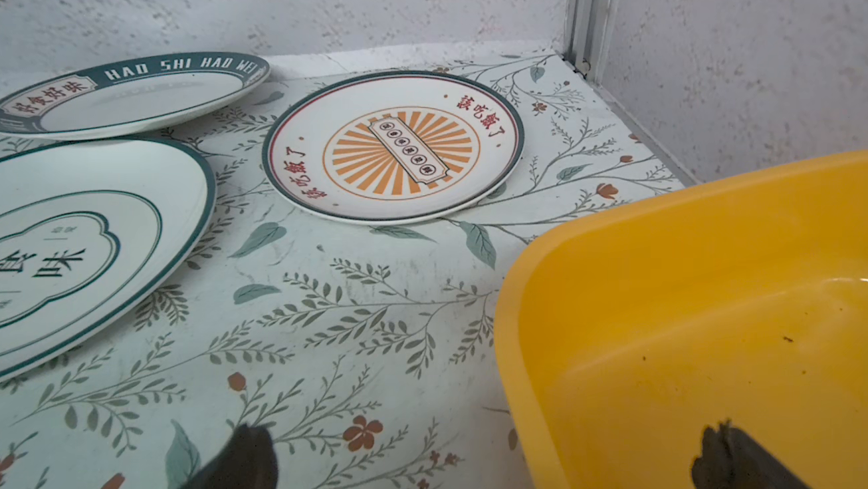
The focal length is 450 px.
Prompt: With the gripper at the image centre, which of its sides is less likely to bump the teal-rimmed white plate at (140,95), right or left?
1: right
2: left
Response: 1

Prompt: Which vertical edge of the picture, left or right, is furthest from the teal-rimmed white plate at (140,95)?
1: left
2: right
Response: 2

